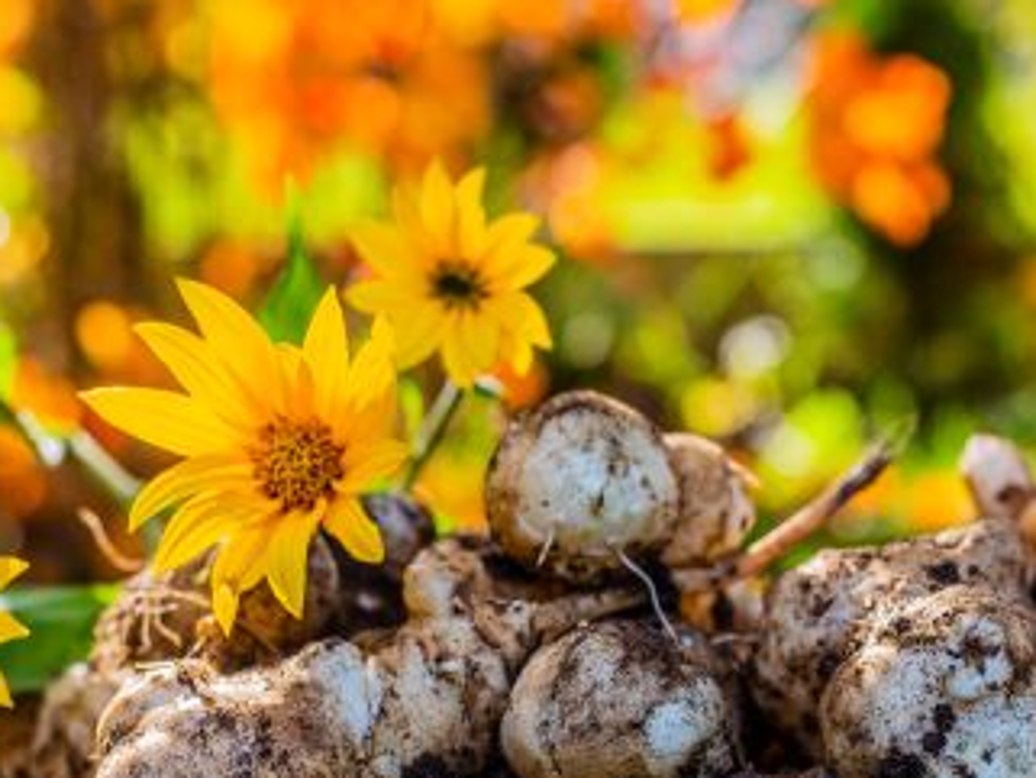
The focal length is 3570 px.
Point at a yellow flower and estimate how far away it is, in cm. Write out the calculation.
Pixel: (259, 443)
Edges: (230, 627), (246, 311)
Span in the image = √((246 - 230)² + (627 - 311)²) = 316 px
True span ≈ 7.3 cm
Distance from the camera = focal length · true span / span in the image = 3570 · 7.3 / 316 = 82.5 cm
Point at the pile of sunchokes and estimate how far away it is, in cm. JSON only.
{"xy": [621, 711], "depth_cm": 81.3}
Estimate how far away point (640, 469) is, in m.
0.84
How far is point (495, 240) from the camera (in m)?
0.86
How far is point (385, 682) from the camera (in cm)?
84.5
